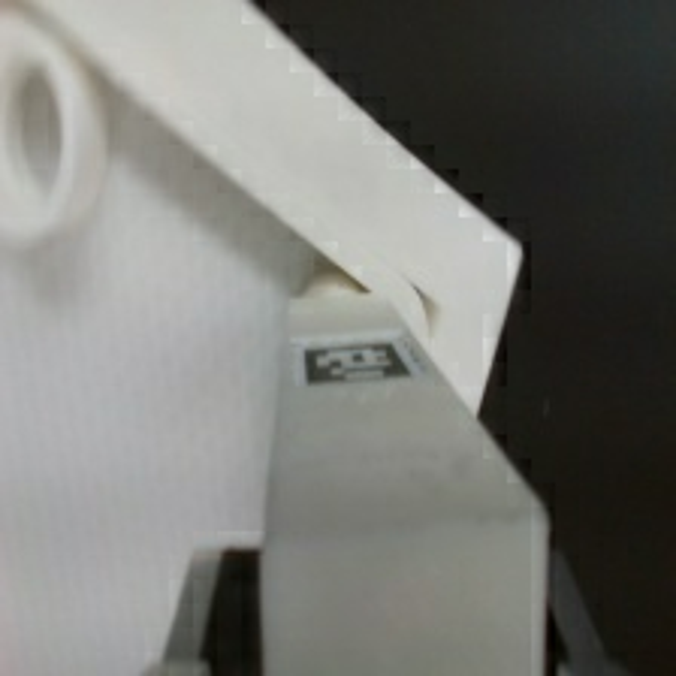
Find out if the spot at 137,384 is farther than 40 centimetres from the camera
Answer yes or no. No
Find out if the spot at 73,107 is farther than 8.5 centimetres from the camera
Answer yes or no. Yes
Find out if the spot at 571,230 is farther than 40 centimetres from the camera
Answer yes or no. No
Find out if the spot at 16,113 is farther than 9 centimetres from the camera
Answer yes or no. Yes
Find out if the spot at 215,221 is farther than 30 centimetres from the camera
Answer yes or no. No
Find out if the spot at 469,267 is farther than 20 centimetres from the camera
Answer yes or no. No
